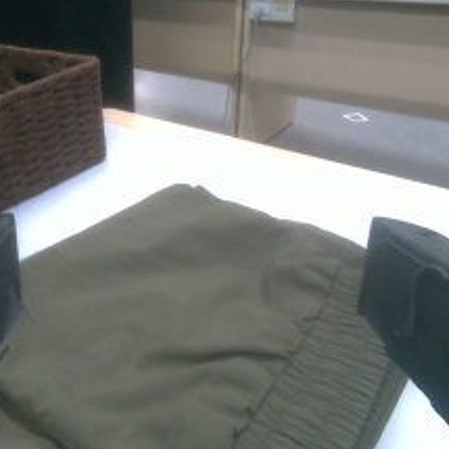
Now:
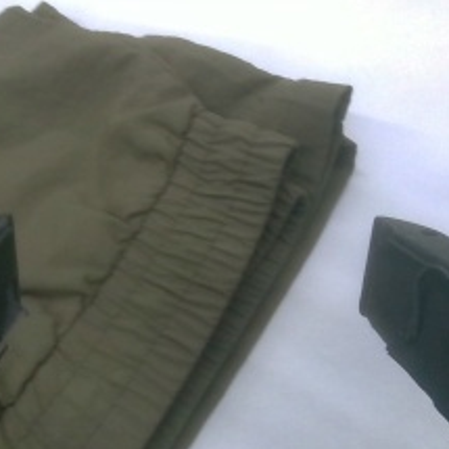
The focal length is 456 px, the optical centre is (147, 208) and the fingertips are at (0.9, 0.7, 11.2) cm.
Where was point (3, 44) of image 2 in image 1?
[179, 205]
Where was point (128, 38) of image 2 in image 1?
[275, 218]
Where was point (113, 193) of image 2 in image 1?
[287, 305]
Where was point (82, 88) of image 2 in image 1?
[248, 241]
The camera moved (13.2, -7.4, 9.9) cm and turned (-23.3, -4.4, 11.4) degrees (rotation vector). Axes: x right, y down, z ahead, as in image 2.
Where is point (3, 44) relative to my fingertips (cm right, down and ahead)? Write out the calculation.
In image 1: (179, 205)
Lens distortion: small
Without the rotation = (179, 205) rotated by (23.3, 4.4, -11.4) degrees = (198, -3)
Parallax in x = 198 - 3 = 195 px
Pixels from centre = 198 - 147 = 51 px
Depth = (focal length * move right - pixels from centre * move ahead) / parallax = (456 * 13.2 - 51 * 9.9) / 195 = (6019.2 - 504.9) / 195 = 5514.3 / 195 = 28.3 cm
Right of the camera = (x - centre x) * depth / focal length = (3 - 147) * 28.3 / 456 = -8.9 cm
Down from the camera = (y - centre y) * depth / focal length = (44 - 208) * 28.3 / 456 = -10.2 cm
Offset = (right, down, depth) - fingertips = (-8.9, -10.2, 28.3) - (0.9, 0.7, 11.2) = (-9.8, -10.9, 17.1) cm
Between the fingers? no
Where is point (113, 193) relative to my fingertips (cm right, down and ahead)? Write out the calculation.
In image 1: (287, 305)
Lens distortion: small
Without the rotation = (287, 305) rotated by (23.3, 4.4, -11.4) degrees = (326, 83)
Parallax in x = 326 - 113 = 213 px
Pixels from centre = 326 - 147 = 179 px
Depth = (focal length * move right - pixels from centre * move ahead) / parallax = (456 * 13.2 - 179 * 9.9) / 213 = (6019.2 - 1772.1) / 213 = 4247.1 / 213 = 19.9 cm
Right of the camera = (x - centre x) * depth / focal length = (113 - 147) * 19.9 / 456 = -1.5 cm
Down from the camera = (y - centre y) * depth / focal length = (193 - 208) * 19.9 / 456 = -0.7 cm
Offset = (right, down, depth) - fingertips = (-1.5, -0.7, 19.9) - (0.9, 0.7, 11.2) = (-2.4, -1.4, 8.7) cm
Between the fingers? no
